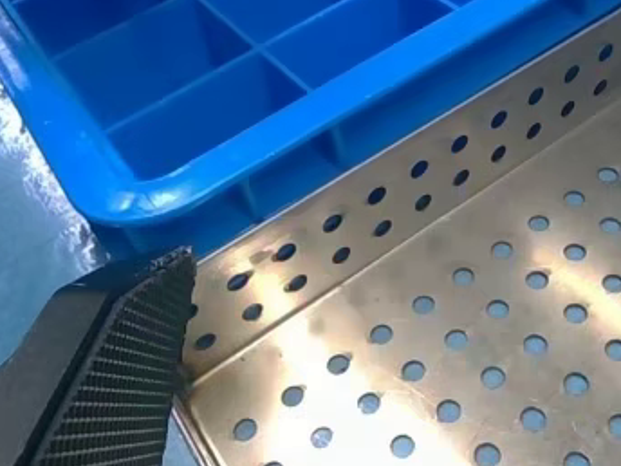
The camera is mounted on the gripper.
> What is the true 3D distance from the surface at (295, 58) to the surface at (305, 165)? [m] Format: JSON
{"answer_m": 0.066}
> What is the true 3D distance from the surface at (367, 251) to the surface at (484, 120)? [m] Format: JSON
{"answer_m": 0.055}
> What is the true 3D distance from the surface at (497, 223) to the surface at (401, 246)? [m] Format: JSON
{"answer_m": 0.032}
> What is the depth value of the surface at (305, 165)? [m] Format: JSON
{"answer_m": 0.194}
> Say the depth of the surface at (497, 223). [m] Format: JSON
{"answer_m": 0.232}
